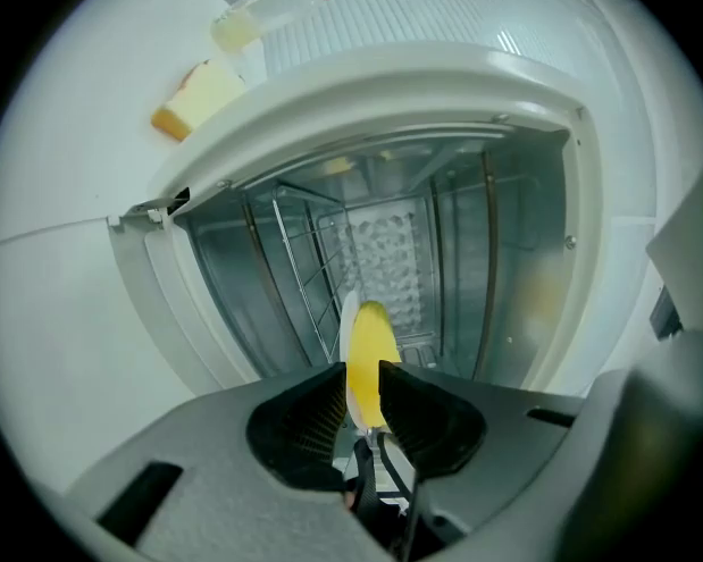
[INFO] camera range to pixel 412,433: 62 mm
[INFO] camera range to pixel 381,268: 313 mm
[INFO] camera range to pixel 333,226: 282 mm
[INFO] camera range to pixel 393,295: 333 mm
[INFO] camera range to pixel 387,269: 312 mm
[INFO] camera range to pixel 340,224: 283 mm
